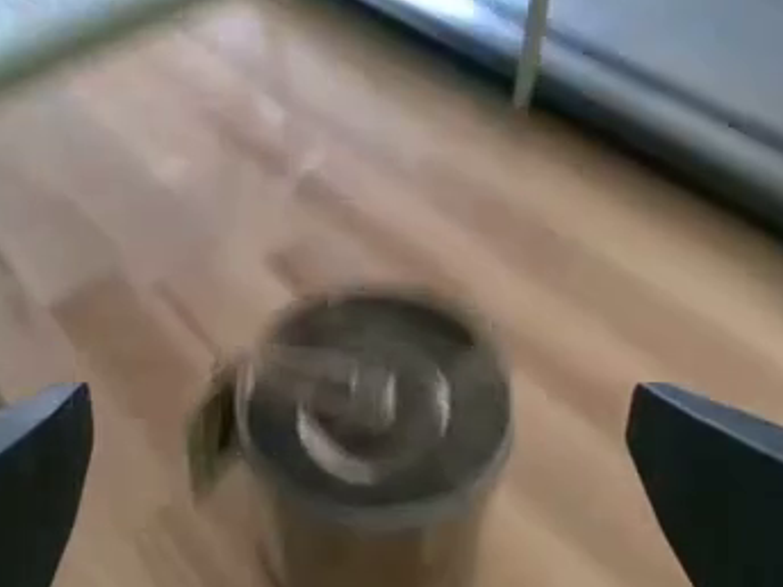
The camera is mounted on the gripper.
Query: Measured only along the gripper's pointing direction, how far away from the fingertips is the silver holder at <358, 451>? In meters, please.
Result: That'd be 0.064 m.
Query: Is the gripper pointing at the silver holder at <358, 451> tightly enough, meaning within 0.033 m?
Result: No.
